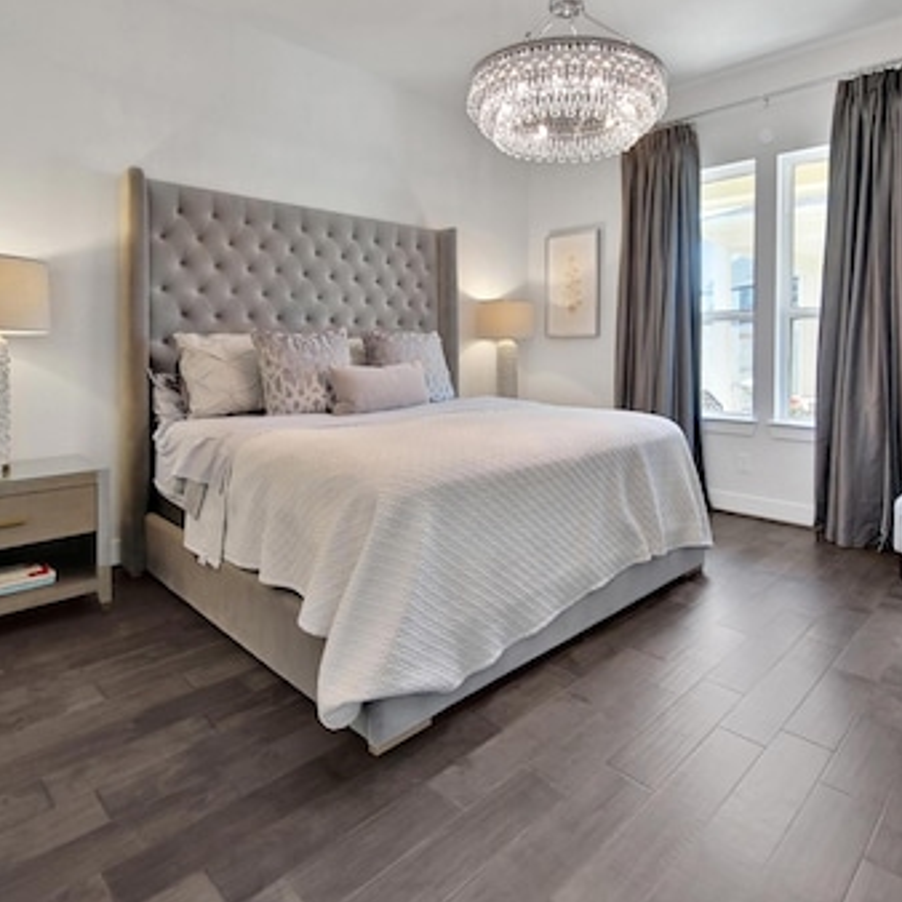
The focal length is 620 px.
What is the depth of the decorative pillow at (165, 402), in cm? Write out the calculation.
Edge pixels: (159, 371), (169, 425)
Actual size ≈ 26.2 cm
Size in the image = √((169 - 159)² + (425 - 371)²) = 55 px
Distance from the camera = focal length × actual size / size in the image = 620 × 26.2 / 55 = 295.3 cm
